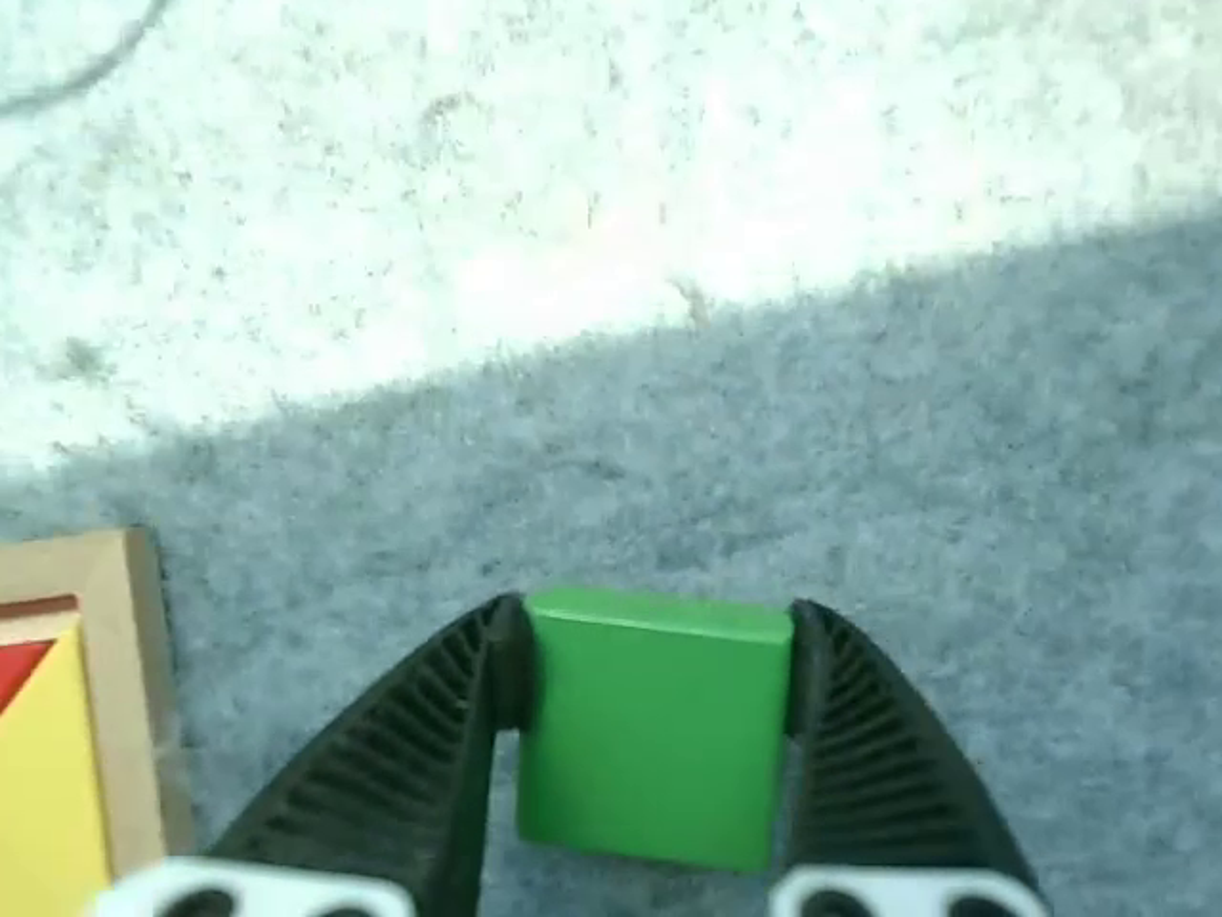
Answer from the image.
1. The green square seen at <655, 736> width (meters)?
0.035 meters or so.
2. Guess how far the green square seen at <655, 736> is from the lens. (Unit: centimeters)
Approximately 11.7 centimeters.
